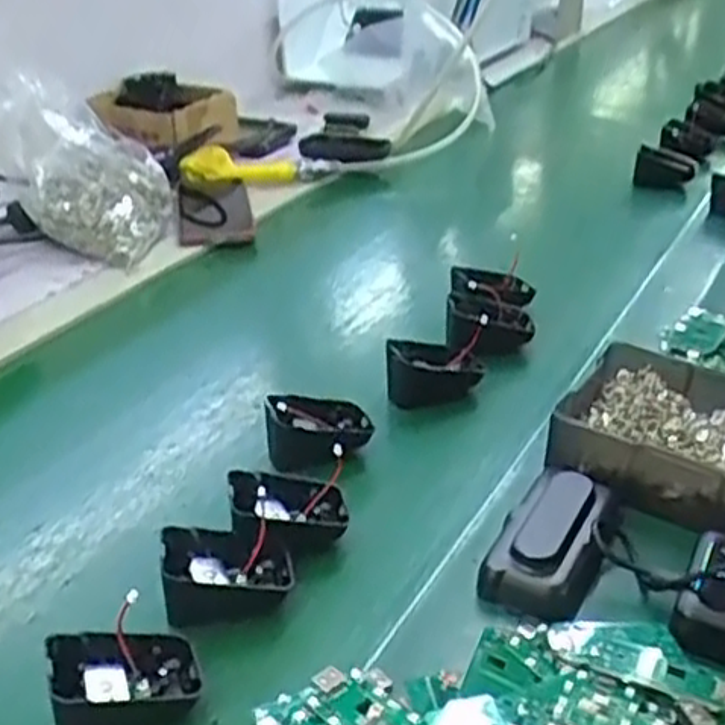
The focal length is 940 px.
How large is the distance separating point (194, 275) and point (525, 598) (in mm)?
571

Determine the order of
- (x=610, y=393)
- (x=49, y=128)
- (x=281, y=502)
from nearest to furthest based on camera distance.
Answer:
1. (x=281, y=502)
2. (x=610, y=393)
3. (x=49, y=128)

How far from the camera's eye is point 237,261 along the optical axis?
96.2 centimetres

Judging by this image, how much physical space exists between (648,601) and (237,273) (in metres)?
0.591

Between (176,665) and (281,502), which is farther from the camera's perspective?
(281,502)

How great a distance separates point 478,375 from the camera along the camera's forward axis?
678 mm

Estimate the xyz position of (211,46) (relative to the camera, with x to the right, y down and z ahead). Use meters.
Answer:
(-0.237, -0.496, 1.473)

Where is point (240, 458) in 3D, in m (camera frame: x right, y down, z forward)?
(-0.082, 0.065, 0.625)

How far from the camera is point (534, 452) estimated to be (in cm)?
61.7

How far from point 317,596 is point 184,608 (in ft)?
0.250

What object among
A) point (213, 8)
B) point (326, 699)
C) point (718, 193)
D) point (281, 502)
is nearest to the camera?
point (326, 699)

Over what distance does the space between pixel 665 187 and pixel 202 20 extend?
77.7cm

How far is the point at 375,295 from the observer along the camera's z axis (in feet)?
2.844

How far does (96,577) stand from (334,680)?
17.3 centimetres

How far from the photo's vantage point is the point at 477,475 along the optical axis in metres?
0.610

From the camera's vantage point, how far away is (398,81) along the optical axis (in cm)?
147.4

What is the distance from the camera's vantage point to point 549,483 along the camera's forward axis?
21.62 inches

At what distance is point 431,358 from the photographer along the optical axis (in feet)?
2.269

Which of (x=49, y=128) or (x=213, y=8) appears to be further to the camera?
(x=213, y=8)

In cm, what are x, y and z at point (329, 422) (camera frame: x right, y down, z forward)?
(-2.2, 4.0, 61.8)

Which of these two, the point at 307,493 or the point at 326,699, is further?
the point at 307,493

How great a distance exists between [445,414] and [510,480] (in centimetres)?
10.3

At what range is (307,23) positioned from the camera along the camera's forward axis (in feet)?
4.864
